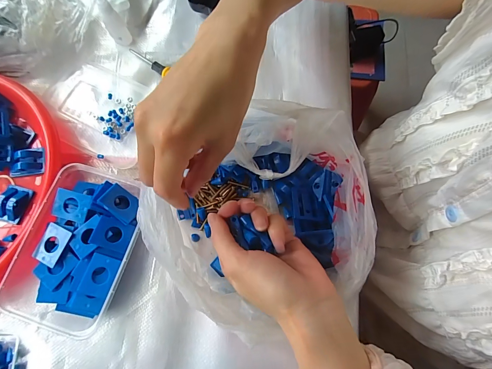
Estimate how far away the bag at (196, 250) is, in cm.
29.2
